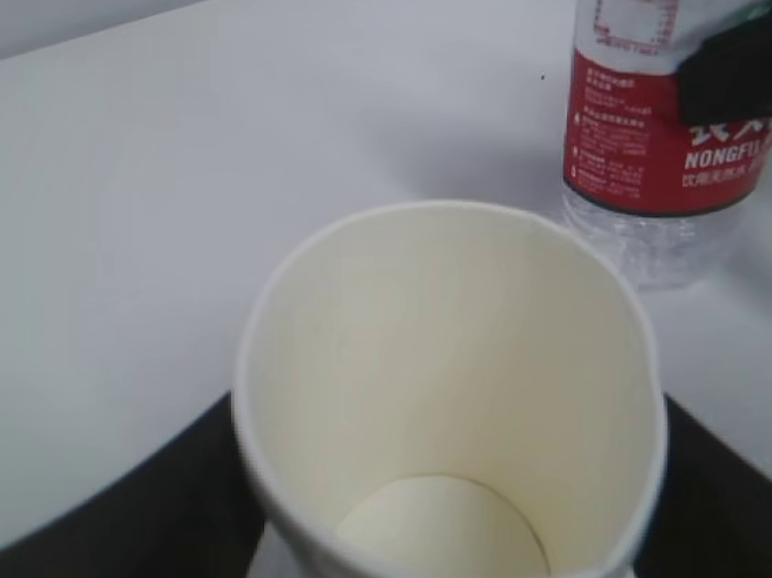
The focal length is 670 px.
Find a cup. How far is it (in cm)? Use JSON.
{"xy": [447, 402], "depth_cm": 14.8}
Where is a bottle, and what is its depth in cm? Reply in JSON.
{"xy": [655, 189], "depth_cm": 20.0}
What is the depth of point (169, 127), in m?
0.318
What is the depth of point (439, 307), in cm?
13.4
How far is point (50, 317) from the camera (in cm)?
22.6
